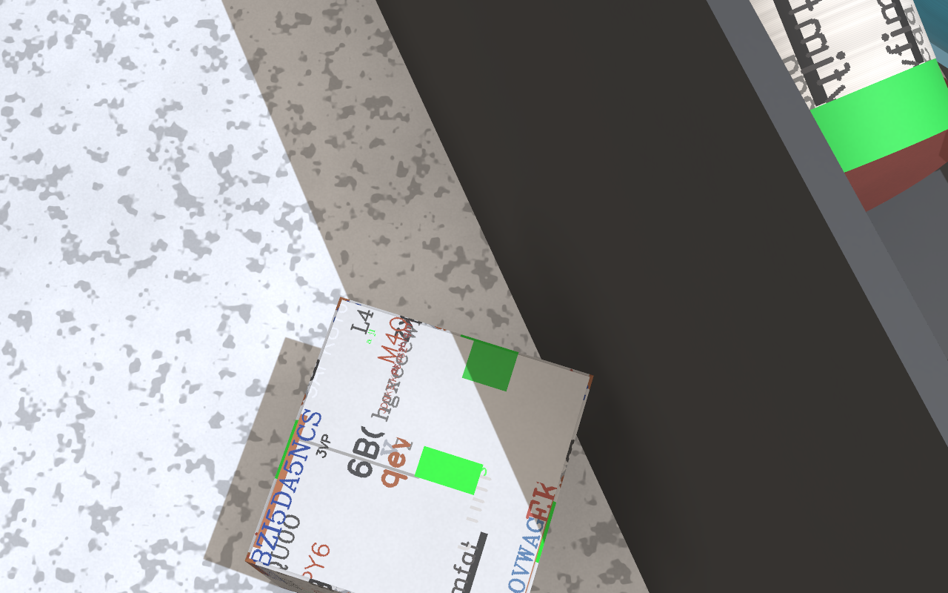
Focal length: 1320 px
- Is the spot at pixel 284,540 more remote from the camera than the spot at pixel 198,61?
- Nope.
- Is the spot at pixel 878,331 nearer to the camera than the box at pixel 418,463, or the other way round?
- The spot at pixel 878,331.
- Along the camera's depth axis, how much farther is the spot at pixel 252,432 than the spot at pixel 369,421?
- 7.2 cm.
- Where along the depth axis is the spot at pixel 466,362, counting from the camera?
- 30.5 cm.
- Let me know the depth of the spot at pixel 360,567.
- 29.1 cm.
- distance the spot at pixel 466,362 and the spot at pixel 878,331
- 15.6 cm.
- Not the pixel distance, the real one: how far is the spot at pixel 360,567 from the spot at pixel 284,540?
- 1.8 cm.
